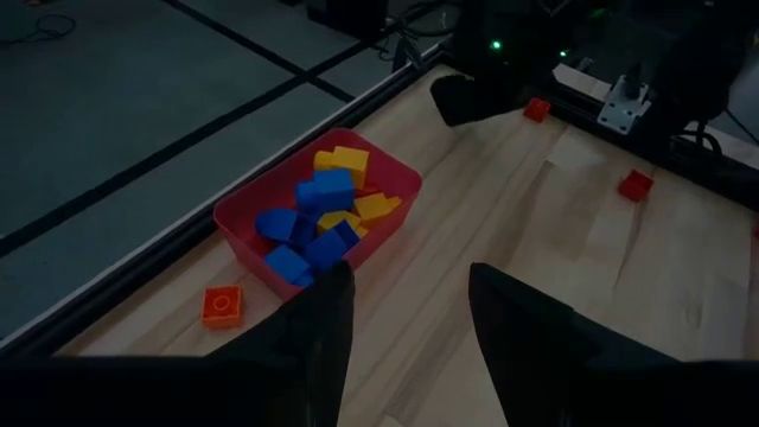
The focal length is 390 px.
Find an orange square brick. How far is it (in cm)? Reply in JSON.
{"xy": [222, 305], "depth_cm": 34.9}
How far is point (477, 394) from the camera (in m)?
0.342
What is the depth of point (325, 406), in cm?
7.3
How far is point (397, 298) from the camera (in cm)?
39.2
